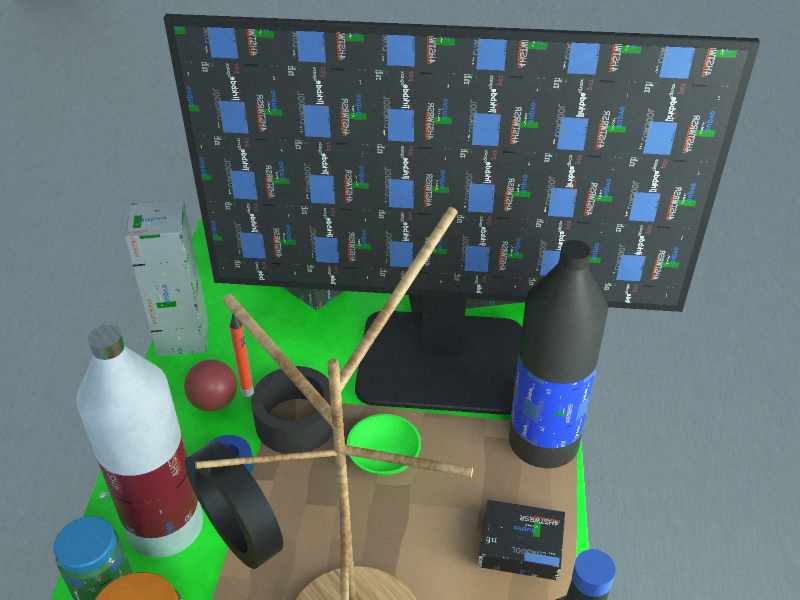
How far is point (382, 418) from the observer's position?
3.777ft

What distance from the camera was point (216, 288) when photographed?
4.459 feet

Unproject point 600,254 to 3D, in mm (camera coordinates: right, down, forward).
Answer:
(236, -54, 1090)

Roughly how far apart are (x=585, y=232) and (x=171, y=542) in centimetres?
58.3

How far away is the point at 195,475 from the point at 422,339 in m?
0.524

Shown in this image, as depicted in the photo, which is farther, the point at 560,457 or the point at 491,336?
the point at 491,336

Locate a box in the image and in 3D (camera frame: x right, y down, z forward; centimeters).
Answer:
(522, 540), at (13.5, 26.4, 101.7)

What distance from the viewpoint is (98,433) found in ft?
2.920

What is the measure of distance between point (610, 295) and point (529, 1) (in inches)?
107.10

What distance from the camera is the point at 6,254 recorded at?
250.9 centimetres

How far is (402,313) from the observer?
130.6 centimetres

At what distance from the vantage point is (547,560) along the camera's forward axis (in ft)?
3.279

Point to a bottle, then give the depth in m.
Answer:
[557, 360], 0.991 m

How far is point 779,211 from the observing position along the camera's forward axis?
2633 millimetres

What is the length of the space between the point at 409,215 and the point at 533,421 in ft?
0.915

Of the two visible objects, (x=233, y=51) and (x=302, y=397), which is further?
(x=302, y=397)

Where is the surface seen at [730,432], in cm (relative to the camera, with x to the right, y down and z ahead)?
(73.6, 29.5, 206.1)

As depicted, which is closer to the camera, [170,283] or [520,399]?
[520,399]

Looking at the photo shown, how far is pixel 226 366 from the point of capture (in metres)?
1.172
